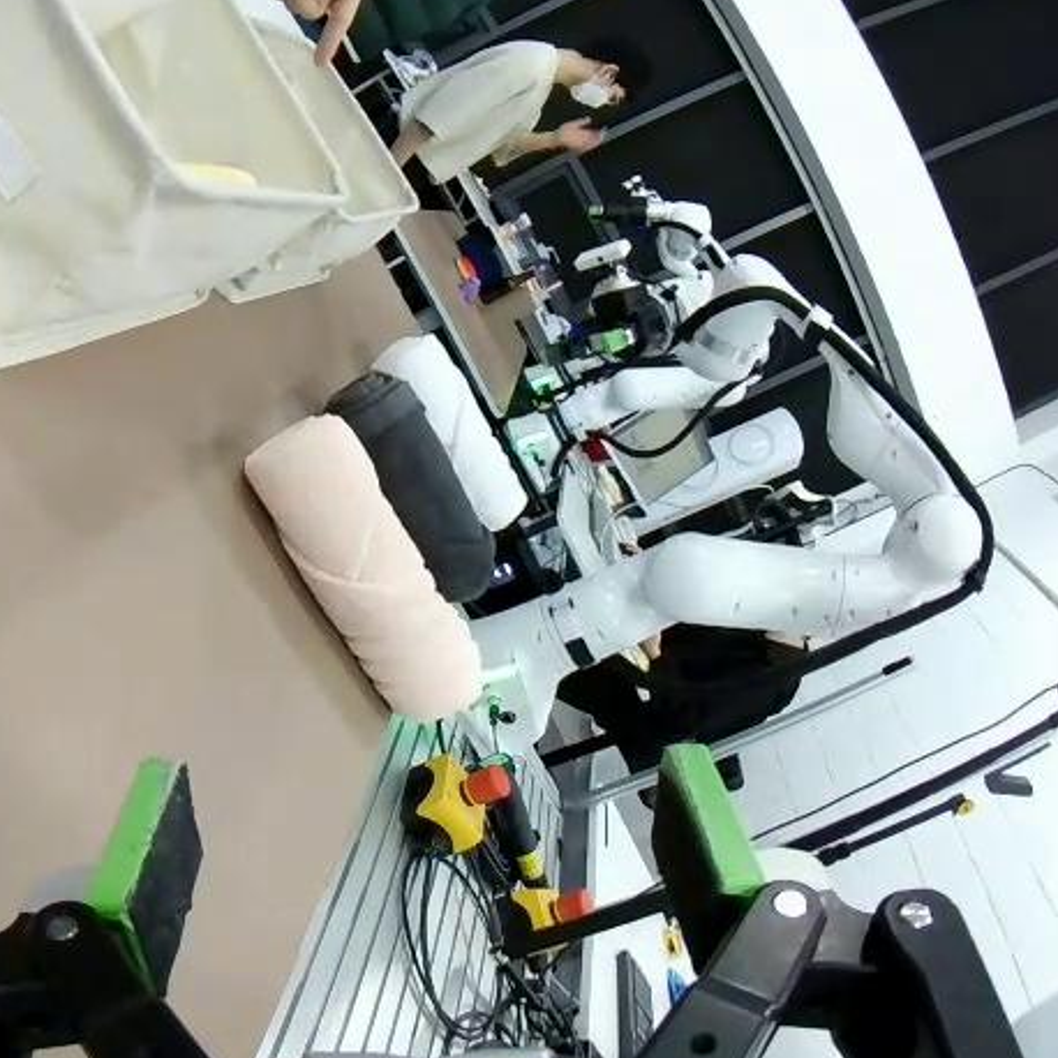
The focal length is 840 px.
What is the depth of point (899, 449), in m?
0.88
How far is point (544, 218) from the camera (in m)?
4.44
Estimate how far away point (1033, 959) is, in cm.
175.8
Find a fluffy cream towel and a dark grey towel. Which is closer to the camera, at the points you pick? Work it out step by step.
Fluffy cream towel: pixel (356, 557), depth ≈ 51.9 cm
Dark grey towel: pixel (377, 403), depth ≈ 65.8 cm
Comparison: 51.9 < 65.8
Answer: fluffy cream towel
